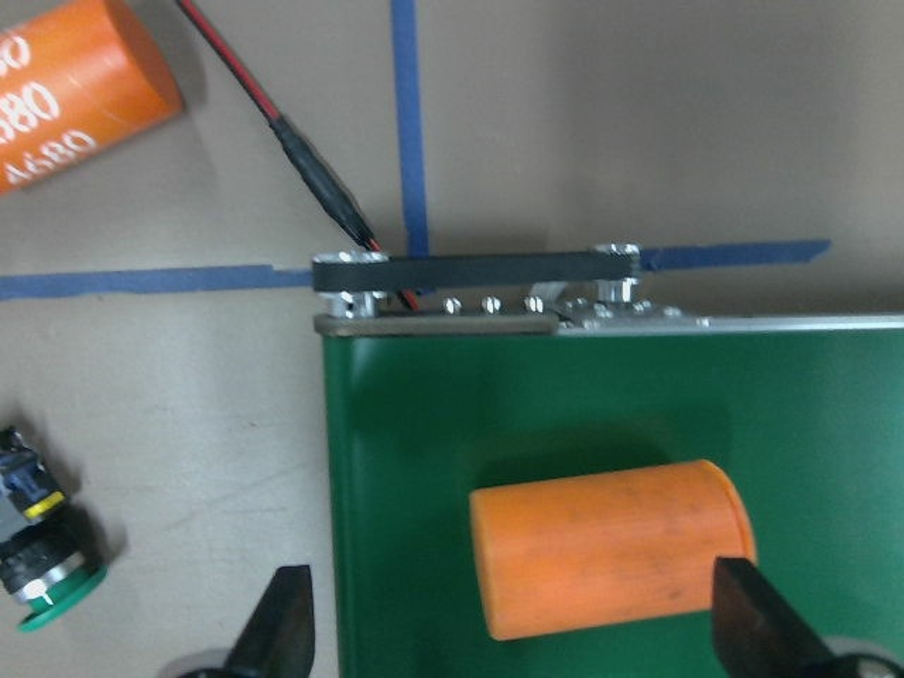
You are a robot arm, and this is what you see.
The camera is 287 millimetres above the table.
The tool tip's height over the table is 141 millimetres.
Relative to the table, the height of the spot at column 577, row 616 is 101 millimetres.
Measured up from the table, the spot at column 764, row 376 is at 71 millimetres.
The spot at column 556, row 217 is 0 millimetres above the table.
